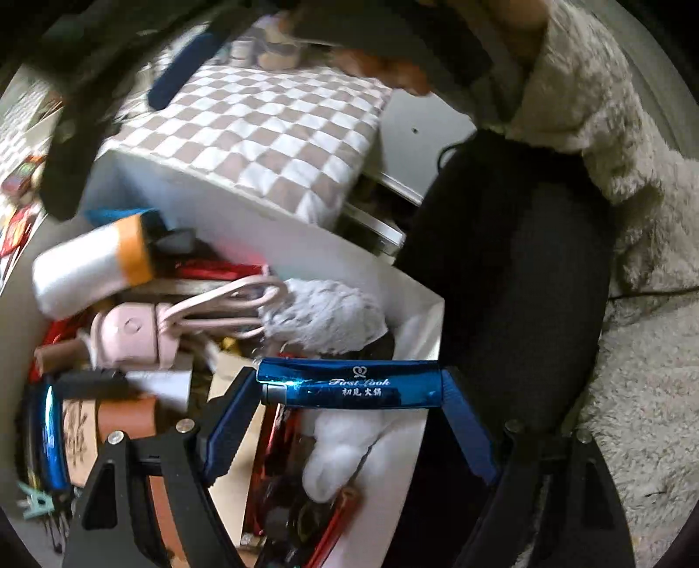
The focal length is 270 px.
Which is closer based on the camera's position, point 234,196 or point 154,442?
point 154,442

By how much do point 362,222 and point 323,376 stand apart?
17.37 inches

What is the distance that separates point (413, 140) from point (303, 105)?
7.67 inches

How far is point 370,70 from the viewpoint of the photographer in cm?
7.1

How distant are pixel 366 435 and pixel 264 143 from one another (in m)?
0.335

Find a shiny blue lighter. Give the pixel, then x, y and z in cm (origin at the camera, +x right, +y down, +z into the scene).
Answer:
[350, 385], at (0.1, 3.5, 10.7)

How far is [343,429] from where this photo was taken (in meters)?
0.138

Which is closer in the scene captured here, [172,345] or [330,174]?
[172,345]

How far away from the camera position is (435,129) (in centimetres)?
36.0

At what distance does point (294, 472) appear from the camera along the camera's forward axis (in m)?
0.135

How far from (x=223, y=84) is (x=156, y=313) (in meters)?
0.467

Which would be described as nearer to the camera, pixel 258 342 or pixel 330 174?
pixel 258 342

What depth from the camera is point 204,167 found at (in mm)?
251

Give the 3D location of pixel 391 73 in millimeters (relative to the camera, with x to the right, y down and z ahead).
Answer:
(16, -84, 72)

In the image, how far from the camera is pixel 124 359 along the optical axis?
105mm

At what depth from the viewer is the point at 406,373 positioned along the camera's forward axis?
110 mm

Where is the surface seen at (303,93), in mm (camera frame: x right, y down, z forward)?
(-77, -362, 365)

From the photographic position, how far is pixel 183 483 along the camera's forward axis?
4.7 cm
